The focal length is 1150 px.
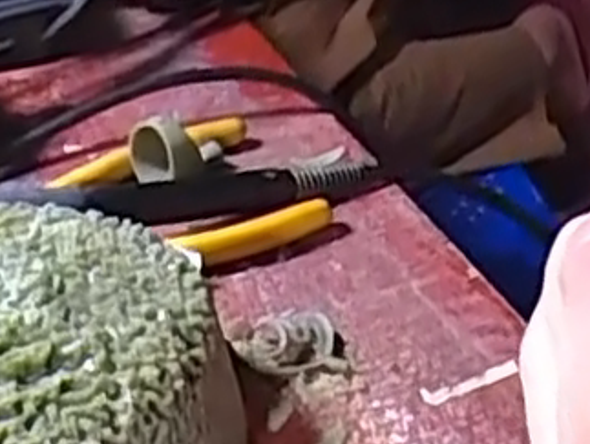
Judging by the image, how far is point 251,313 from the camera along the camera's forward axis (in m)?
0.33

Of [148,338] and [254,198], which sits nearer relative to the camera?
[148,338]

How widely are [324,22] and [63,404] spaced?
2.125 ft

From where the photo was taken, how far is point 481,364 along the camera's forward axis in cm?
31.0

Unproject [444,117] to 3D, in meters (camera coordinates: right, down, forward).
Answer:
(0.121, -0.083, 0.932)

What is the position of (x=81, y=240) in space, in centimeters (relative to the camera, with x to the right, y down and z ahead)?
(-5.3, 0.5, 28.7)

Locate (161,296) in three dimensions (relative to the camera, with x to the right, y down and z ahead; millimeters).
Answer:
(-31, 17, 267)

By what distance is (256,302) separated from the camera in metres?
0.33

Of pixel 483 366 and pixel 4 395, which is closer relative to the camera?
pixel 4 395

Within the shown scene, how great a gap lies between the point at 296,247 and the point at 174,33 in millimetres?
166

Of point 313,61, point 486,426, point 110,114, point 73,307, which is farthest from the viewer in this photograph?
point 313,61

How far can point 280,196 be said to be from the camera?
0.37m

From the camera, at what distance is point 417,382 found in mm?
305

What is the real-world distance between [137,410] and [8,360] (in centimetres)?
3.1

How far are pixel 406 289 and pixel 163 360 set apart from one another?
108 mm

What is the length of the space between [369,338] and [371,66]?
1.883ft

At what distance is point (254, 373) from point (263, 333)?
0.02 metres

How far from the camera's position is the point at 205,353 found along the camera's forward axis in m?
0.26

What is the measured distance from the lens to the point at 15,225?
29.3cm

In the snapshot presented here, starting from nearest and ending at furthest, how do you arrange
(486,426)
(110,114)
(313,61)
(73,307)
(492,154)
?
(73,307)
(486,426)
(110,114)
(313,61)
(492,154)

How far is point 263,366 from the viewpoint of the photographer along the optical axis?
307 mm

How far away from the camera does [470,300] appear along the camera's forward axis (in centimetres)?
33.3
